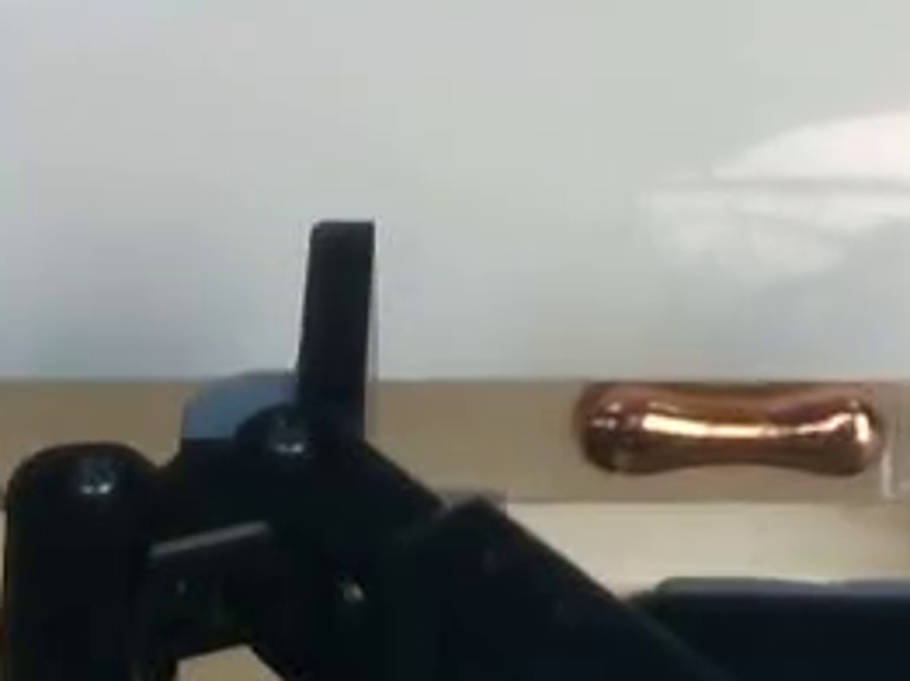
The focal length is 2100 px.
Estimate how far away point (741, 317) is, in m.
0.291
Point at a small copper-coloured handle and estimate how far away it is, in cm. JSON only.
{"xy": [637, 425], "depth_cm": 29.5}
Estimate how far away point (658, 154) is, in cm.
28.8
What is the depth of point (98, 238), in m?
0.288
